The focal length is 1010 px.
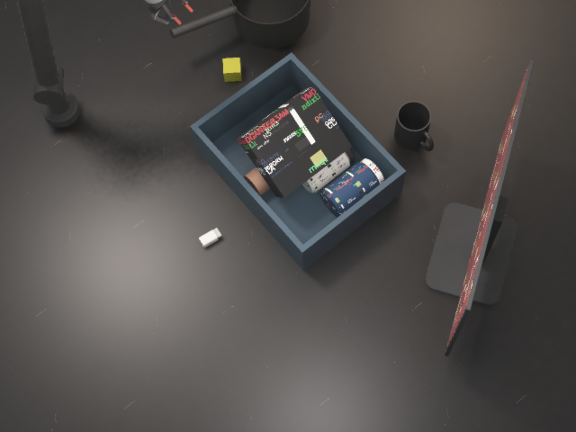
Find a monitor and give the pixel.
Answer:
(463, 233)

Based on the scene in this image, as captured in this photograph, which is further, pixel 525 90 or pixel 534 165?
pixel 534 165

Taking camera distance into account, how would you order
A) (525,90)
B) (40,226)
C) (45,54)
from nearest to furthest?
1. (525,90)
2. (45,54)
3. (40,226)

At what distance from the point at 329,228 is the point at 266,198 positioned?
8.73 inches

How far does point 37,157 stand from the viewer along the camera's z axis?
2419 millimetres

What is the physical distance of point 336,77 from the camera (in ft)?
8.135

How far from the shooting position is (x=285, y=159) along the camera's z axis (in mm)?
2229

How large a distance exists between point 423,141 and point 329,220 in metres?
0.291

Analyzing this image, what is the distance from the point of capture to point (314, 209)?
2346 millimetres

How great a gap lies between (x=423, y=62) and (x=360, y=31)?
0.581ft

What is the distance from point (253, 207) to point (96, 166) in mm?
402

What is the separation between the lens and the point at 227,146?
2.414m

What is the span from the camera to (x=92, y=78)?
249.7 cm

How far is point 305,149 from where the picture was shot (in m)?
2.243

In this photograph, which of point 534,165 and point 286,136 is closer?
point 286,136

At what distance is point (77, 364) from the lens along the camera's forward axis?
222.5 centimetres

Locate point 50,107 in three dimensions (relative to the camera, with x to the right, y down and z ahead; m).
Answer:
(-0.561, -0.256, 2.394)

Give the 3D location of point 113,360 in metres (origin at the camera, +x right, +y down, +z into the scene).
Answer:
(-0.383, 0.318, 2.226)

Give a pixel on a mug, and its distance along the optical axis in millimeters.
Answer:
(413, 126), 2419 millimeters
